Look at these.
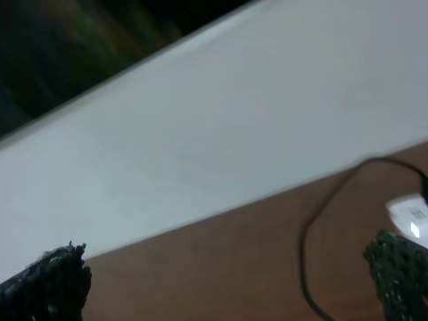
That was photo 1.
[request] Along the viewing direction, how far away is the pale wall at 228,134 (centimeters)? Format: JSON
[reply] {"value_cm": 61.6}
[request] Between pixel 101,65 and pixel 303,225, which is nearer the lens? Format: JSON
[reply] {"value": "pixel 303,225"}
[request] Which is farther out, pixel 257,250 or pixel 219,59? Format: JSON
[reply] {"value": "pixel 219,59"}
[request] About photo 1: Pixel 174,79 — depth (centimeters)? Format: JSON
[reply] {"value_cm": 59.8}
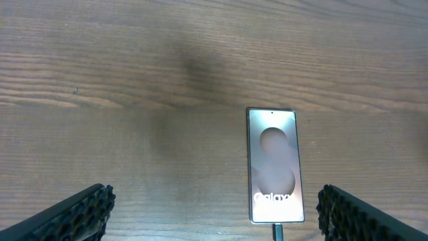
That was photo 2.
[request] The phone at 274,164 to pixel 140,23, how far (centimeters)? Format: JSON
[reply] {"value_cm": 31.1}
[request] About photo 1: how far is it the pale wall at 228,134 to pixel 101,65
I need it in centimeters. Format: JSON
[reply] {"value_cm": 32.0}
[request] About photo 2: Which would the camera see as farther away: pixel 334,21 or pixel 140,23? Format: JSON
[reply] {"value": "pixel 334,21"}
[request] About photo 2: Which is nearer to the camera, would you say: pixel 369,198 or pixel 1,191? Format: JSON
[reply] {"value": "pixel 1,191"}
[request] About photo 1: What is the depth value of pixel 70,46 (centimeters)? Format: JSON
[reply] {"value_cm": 63.5}
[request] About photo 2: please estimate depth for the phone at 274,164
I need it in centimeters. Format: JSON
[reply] {"value_cm": 31.6}
